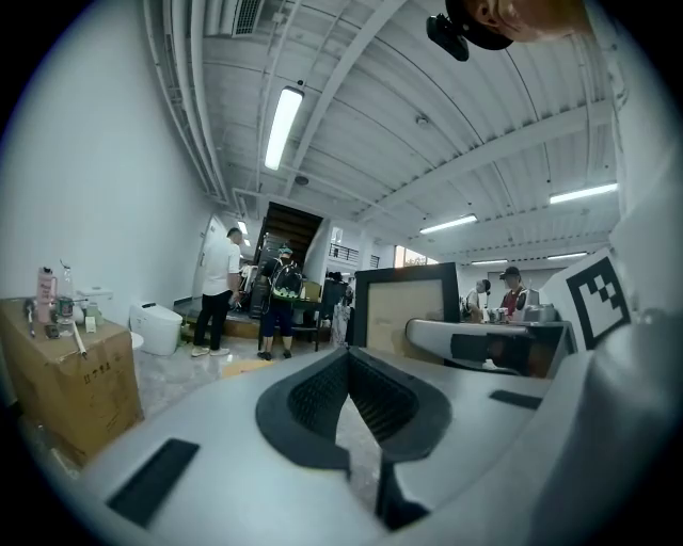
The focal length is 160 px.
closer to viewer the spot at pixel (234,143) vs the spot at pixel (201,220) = spot at pixel (234,143)
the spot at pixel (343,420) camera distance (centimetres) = 113
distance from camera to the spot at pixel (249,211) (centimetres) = 362
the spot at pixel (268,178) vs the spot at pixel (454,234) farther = spot at pixel (454,234)
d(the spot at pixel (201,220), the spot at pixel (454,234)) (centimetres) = 577
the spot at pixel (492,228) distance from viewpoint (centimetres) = 282
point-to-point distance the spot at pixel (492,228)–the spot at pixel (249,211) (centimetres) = 584
